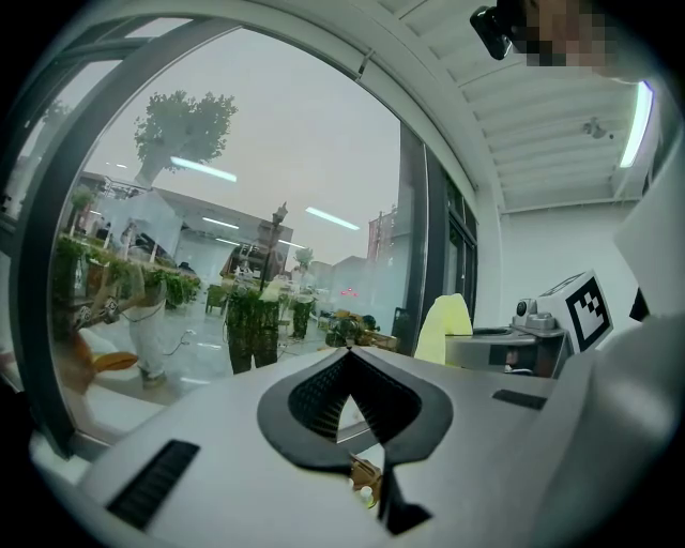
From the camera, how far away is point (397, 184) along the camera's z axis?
3.435 ft

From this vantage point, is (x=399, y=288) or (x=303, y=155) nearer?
(x=303, y=155)

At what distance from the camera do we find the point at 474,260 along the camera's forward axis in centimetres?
135.9

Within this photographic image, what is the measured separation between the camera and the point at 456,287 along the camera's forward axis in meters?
1.225

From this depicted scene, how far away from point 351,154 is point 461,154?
114.9 centimetres

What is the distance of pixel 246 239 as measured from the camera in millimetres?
558

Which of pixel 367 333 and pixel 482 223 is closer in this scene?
pixel 367 333

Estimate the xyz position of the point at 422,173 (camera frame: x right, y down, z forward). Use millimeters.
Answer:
(581, -735, 1036)

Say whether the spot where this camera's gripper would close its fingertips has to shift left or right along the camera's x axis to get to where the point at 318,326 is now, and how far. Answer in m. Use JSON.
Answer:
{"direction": "left", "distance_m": 0.126}

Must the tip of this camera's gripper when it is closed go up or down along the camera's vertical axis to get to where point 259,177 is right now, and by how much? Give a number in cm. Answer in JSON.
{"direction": "up", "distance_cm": 45.1}

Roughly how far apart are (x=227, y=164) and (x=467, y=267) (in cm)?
182.3

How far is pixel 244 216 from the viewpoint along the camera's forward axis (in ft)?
1.809

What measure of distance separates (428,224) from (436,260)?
252 millimetres

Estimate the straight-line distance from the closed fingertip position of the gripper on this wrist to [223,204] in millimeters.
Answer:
678

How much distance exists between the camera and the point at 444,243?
836 millimetres

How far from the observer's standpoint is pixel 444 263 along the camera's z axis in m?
0.816

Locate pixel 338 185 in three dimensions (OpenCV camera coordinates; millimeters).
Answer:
(-32, -465, 811)

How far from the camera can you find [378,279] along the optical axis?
0.937m

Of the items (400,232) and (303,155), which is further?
(400,232)

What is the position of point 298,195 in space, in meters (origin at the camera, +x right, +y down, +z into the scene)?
(-0.213, -0.350, 0.683)

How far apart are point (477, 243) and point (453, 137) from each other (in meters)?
1.046

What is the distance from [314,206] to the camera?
2.420 feet

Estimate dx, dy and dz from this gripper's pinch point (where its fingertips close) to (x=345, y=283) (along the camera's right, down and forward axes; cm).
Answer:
(-0.6, 0.6, 71.7)

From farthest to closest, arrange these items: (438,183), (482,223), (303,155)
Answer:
(482,223) → (438,183) → (303,155)

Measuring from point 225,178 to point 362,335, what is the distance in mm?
944

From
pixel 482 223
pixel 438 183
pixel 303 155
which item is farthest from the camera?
pixel 482 223

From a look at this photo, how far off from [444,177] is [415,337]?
1087 mm
